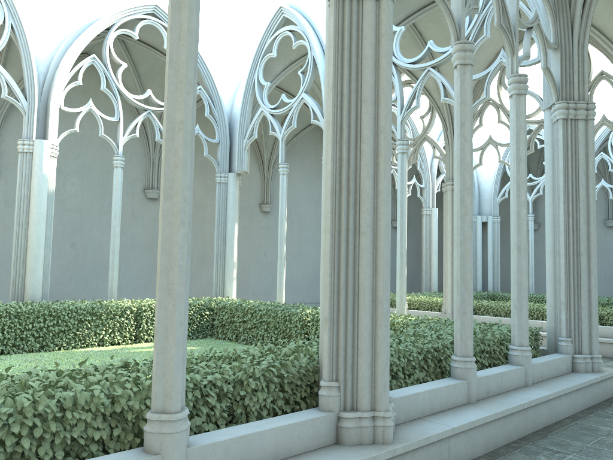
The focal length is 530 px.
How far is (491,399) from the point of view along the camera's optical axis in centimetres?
546

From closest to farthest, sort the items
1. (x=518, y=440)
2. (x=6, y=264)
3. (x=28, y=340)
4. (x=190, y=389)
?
(x=190, y=389) → (x=518, y=440) → (x=28, y=340) → (x=6, y=264)

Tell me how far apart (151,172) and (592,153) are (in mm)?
12831

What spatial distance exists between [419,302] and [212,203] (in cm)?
782

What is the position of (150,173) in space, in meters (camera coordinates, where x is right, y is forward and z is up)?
(-4.89, 16.64, 1.77)

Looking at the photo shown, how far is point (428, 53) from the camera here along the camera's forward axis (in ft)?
31.1

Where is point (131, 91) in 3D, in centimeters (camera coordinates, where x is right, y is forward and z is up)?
(-531, 1609, 418)

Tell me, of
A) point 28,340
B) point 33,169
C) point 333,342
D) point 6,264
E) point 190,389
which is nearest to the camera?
point 190,389

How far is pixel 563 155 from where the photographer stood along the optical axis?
7.37 meters

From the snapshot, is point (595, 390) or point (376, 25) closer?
point (376, 25)

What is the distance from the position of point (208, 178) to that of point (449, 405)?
14.5 metres

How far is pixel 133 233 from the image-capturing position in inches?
642

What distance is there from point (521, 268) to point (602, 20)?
7.48 m

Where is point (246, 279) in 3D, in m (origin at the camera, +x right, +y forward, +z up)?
(-2.16, 19.22, -1.79)

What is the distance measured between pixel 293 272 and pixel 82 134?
9.22 meters

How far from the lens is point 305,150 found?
2151cm

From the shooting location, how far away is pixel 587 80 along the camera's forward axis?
24.6 feet

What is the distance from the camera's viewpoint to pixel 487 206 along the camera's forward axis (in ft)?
74.3

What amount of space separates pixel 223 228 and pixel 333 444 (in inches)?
392

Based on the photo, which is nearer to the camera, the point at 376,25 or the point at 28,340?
the point at 376,25

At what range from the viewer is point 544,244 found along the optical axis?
81.4ft

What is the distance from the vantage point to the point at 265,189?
1981cm

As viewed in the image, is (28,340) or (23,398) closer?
(23,398)
